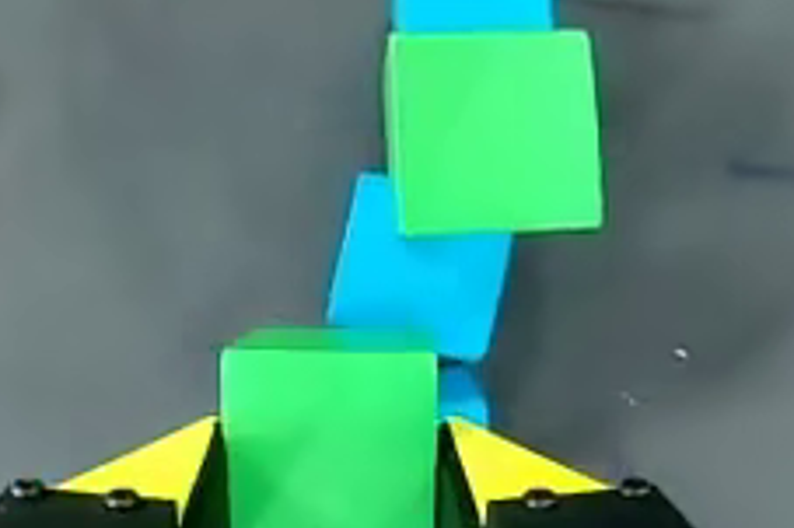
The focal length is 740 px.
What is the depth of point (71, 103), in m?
0.167
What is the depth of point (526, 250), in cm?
16.2
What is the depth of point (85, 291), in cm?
16.3
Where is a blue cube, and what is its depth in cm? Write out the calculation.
Position in the image: (431, 288)
Edges: (341, 245), (503, 291)
Span in pixels = sqrt((503 - 341)**2 + (291 - 245)**2) = 168 px
Actual span ~ 3.1 cm
Depth = focal length * actual span / span in pixels = 740 * 3.1 / 168 = 13.7 cm
